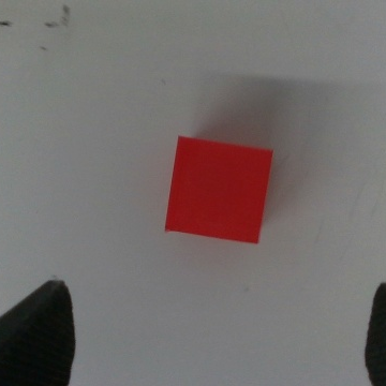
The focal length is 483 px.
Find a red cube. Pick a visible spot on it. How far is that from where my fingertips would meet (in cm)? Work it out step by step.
Where the fingertips would meet: at (214, 326), depth ~ 11.9 cm
Red cube: at (216, 190), depth ~ 25.2 cm
Ahead = object depth - fingertip depth = 25.2 - 11.9 = 13.3 cm
Right of the fingertips ~ 0.9 cm
Down from the fingertips ~ -3.5 cm
Distance = sqrt(ahead**2 + right**2 + down**2) = sqrt(13.3**2 + 0.9**2 + (-3.5)**2) = 13.8 cm
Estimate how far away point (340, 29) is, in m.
0.289
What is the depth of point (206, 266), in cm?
30.3
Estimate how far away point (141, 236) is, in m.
0.306
